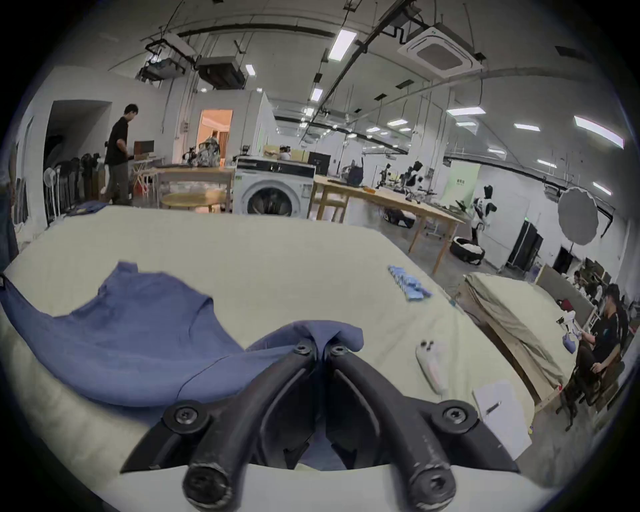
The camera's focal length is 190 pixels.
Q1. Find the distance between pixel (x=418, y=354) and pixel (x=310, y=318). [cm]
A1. 24.5

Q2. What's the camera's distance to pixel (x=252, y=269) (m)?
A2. 0.504

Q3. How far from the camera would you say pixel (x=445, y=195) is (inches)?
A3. 166.1

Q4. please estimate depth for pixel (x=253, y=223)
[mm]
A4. 819

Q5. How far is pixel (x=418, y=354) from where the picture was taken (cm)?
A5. 32.7

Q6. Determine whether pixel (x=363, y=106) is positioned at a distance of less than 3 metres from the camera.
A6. nope

